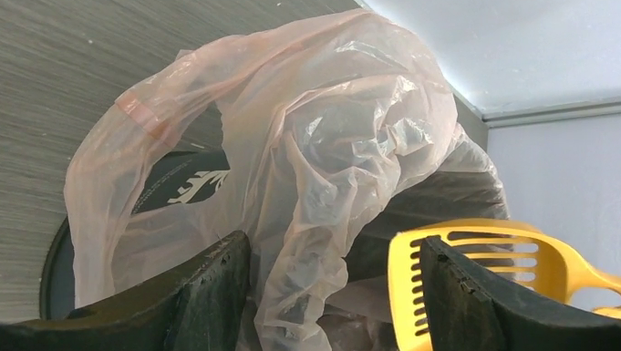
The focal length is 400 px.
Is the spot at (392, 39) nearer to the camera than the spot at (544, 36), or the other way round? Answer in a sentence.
Measured from the camera, the closer of the spot at (544, 36) and the spot at (392, 39) is the spot at (392, 39).
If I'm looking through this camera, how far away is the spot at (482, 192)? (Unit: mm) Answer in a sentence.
The spot at (482, 192) appears at a camera distance of 242 mm.
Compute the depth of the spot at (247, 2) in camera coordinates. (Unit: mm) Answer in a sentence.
The spot at (247, 2) has a depth from the camera of 438 mm.
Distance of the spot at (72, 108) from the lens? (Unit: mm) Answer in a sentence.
Looking through the camera, the spot at (72, 108) is about 317 mm away.
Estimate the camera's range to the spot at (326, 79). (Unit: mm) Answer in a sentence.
From where the picture was taken, the spot at (326, 79) is about 149 mm away.
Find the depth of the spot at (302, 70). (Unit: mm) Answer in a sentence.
In camera coordinates, the spot at (302, 70) has a depth of 148 mm.
